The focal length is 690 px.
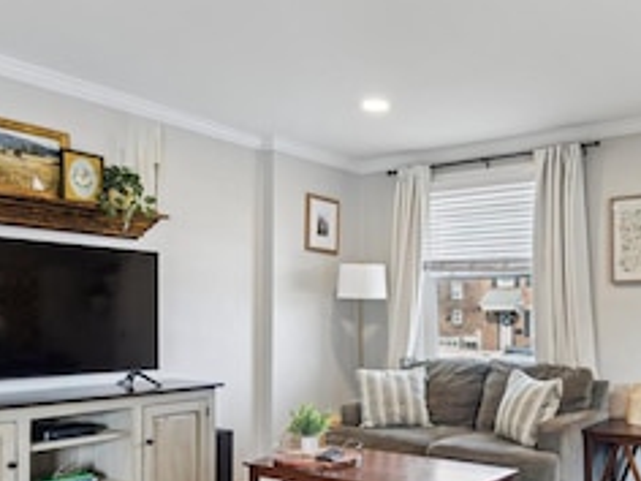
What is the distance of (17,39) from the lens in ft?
11.7

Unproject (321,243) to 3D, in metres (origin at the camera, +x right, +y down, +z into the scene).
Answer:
(0.06, 0.05, 5.31)

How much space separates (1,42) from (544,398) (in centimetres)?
317

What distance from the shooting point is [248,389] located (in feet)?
15.8

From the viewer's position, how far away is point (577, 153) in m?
4.31

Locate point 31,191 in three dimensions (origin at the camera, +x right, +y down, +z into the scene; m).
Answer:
(-1.35, -0.20, 3.76)

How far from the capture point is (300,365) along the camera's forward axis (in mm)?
5019

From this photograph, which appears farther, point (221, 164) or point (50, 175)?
point (221, 164)

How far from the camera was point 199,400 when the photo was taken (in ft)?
12.9

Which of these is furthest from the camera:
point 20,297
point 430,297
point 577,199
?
point 430,297

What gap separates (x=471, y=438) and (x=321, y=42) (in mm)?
2261

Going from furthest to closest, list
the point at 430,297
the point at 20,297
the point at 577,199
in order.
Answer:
the point at 430,297 > the point at 577,199 > the point at 20,297

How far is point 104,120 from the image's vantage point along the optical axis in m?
4.23

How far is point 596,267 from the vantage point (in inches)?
166

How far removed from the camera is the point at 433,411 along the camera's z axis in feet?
14.4

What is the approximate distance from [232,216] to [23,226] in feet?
4.35

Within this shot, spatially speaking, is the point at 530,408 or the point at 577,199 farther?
the point at 577,199

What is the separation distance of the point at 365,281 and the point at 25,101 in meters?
2.32

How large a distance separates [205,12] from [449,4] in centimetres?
101

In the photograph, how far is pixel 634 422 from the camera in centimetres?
370

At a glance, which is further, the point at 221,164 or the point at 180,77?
the point at 221,164

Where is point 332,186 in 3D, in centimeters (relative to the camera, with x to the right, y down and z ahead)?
(15, -39, 548)

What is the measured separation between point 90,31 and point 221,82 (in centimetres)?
74
